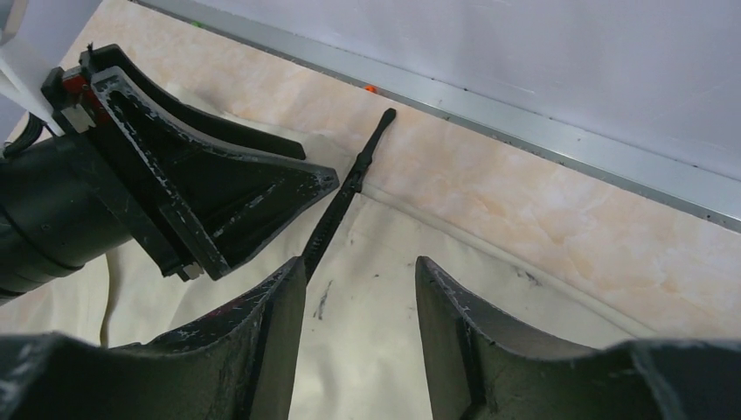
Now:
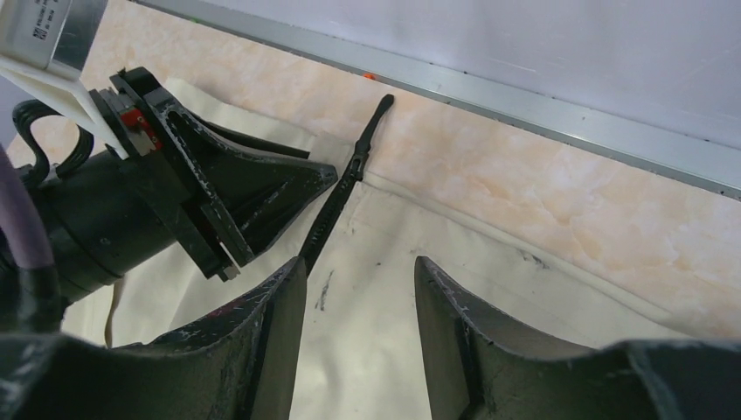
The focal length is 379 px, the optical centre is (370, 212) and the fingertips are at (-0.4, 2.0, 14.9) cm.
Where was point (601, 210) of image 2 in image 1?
[594, 231]
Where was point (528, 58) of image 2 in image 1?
[527, 80]
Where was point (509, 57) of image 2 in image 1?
[508, 78]
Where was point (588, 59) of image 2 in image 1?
[585, 86]
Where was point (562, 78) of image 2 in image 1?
[559, 100]
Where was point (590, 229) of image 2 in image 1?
[583, 249]
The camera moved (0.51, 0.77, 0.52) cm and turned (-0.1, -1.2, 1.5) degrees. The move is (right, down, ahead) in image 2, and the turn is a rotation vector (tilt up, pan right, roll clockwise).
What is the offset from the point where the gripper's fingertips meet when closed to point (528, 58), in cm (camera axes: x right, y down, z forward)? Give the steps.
In image 1: (527, 80)
Lens distortion: small
Corrected for the turn = (527, 80) rotated by (0.1, 1.2, -1.5) degrees = (533, 74)
Disparity in y = 74 - 58 = 16 px
Pixels from centre = 74 - 212 = -138 px
Depth = (focal length * move down - pixels from centre * move ahead) / disparity = (379 * 0.77 - (-138) * 0.52) / 16 = (291.83 - (-71.76)) / 16 = 363.59 / 16 = 22.7 cm
Right of the camera ~ 9.6 cm
Down from the camera ~ -9.4 cm
From the fingertips = (right, down, depth) - fingertips = (9.6, -9.4, 22.7) - (-0.4, 2.0, 14.9) = (10.0, -11.4, 7.8) cm
If I closed now, would that point be between the fingertips? no
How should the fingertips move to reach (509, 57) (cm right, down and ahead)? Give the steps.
In image 1: (508, 78)
Lens distortion: small
Corrected for the turn = (508, 78) rotated by (0.1, 1.2, -1.5) degrees = (514, 73)
Disparity in y = 73 - 57 = 16 px
Pixels from centre = 73 - 212 = -139 px
Depth = (focal length * move down - pixels from centre * move ahead) / disparity = (379 * 0.77 - (-139) * 0.52) / 16 = (291.83 - (-72.28)) / 16 = 364.11 / 16 = 22.8 cm
Right of the camera = (x - centre x) * depth / focal length = (509 - 370) * 22.8 / 379 = 8.4 cm
Down from the camera = (y - centre y) * depth / focal length = (57 - 212) * 22.8 / 379 = -9.3 cm
From the fingertips = (right, down, depth) - fingertips = (8.4, -9.3, 22.8) - (-0.4, 2.0, 14.9) = (8.8, -11.3, 7.9) cm
If I closed now, would that point be between the fingertips? no
